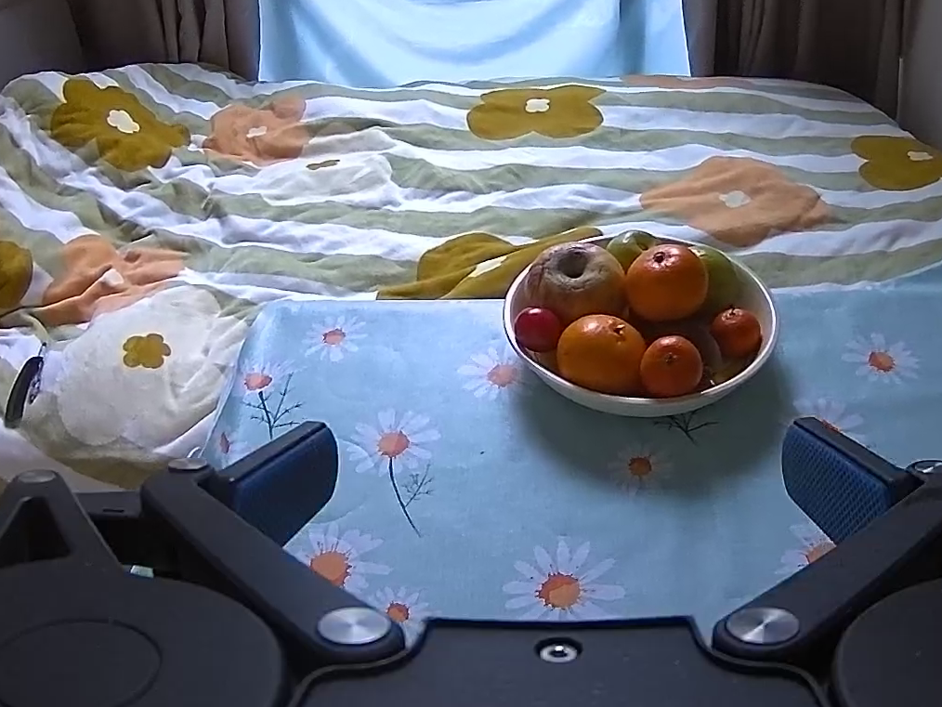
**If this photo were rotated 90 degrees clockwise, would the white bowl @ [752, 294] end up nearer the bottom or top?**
bottom

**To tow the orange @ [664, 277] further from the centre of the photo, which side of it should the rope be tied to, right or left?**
right

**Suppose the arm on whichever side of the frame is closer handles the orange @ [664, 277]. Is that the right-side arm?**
yes

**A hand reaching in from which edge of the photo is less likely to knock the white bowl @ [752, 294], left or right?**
left

